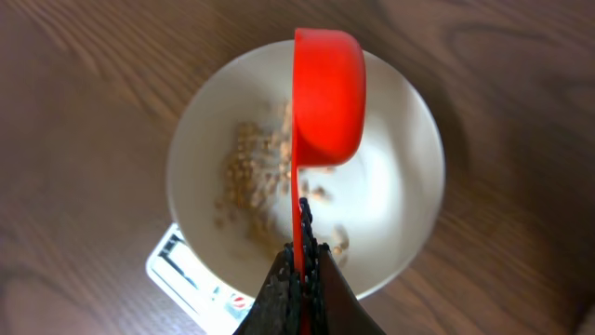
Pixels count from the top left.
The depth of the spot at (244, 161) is 0.246 m.
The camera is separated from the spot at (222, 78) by 0.205 m.
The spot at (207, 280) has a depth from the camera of 0.256 m.
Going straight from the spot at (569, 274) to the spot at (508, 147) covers 0.111 m.
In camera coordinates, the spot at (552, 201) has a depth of 0.253 m.
